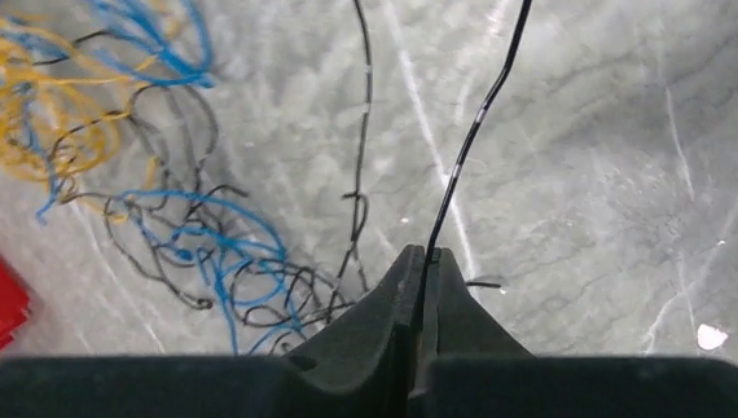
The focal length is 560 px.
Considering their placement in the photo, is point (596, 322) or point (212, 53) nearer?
point (596, 322)

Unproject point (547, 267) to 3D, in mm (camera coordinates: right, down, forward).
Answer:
(59, 20, 182)

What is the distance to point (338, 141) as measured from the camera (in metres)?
0.209

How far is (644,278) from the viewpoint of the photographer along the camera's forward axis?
162 mm

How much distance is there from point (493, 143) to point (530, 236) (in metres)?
0.034

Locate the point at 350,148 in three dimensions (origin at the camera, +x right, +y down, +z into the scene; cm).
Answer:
(-0.6, -2.2, 20.7)

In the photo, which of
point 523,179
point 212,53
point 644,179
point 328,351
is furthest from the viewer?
point 212,53

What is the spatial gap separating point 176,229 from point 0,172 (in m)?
0.184

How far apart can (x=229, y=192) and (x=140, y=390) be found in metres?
0.240

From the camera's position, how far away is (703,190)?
138mm

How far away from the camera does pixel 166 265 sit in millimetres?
349

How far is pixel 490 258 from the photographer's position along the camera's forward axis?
7.68 inches

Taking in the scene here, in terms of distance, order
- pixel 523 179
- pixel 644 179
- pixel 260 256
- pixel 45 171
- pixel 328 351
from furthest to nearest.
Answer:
1. pixel 45 171
2. pixel 260 256
3. pixel 523 179
4. pixel 644 179
5. pixel 328 351

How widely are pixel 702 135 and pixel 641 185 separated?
22 mm

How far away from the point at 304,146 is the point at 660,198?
131mm

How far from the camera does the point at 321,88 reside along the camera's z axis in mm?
200

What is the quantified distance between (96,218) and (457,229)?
0.853 ft

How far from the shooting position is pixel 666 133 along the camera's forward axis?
136 mm

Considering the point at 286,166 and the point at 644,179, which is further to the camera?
the point at 286,166

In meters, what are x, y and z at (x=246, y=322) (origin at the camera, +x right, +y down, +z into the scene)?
(-0.067, 0.063, 0.327)

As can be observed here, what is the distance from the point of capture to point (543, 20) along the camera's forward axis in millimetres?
140

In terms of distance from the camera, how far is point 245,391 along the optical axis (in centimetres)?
3.4

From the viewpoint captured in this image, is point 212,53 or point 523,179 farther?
point 212,53
